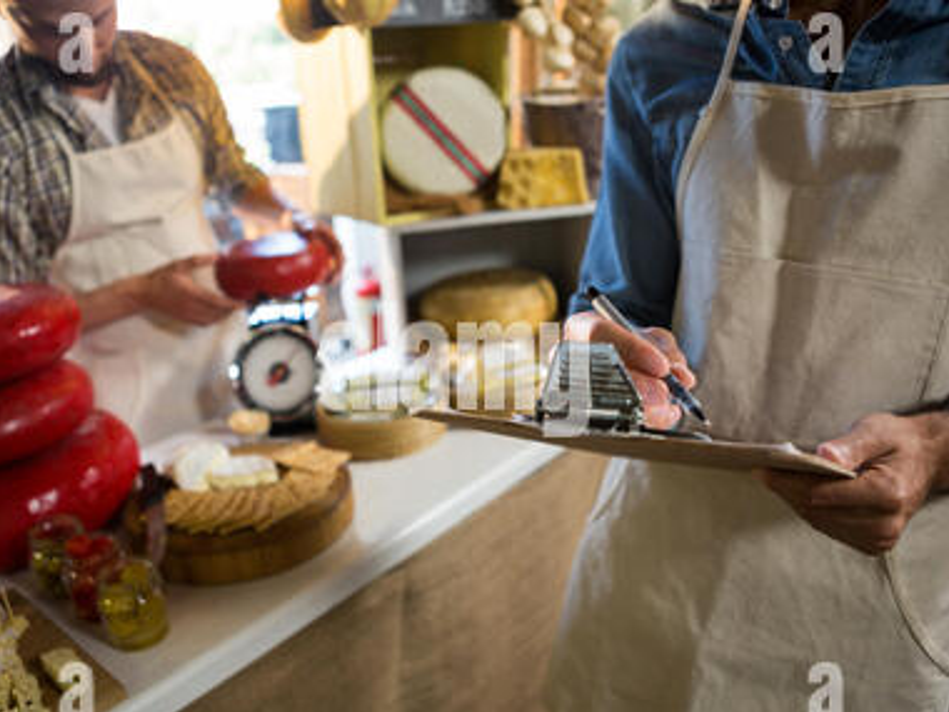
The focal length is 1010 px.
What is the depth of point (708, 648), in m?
0.990
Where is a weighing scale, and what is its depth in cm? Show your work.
Pixel: (278, 323)
Edge pixels: (275, 236), (280, 425)
Size in pixels = √((280 - 275)² + (425 - 236)²) = 189 px
True size ≈ 23.4 cm
Distance from the camera = focal length · true size / size in pixels = 1010 · 23.4 / 189 = 125.0 cm
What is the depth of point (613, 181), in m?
0.894
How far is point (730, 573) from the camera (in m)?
0.960
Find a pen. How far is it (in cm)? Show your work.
Pixel: (645, 336)
Edge pixels: (590, 288), (710, 425)
Size in pixels = √((710 - 590)² + (425 - 288)²) = 182 px
True size ≈ 13.0 cm
Distance from the camera = focal length · true size / size in pixels = 1010 · 13.0 / 182 = 72.1 cm
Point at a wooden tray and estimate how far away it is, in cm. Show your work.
Pixel: (260, 545)
Edge pixels: (166, 575), (350, 513)
Size in pixels = √((350 - 166)² + (575 - 513)²) = 194 px
True size ≈ 20.2 cm
Distance from the camera = focal length · true size / size in pixels = 1010 · 20.2 / 194 = 105.2 cm
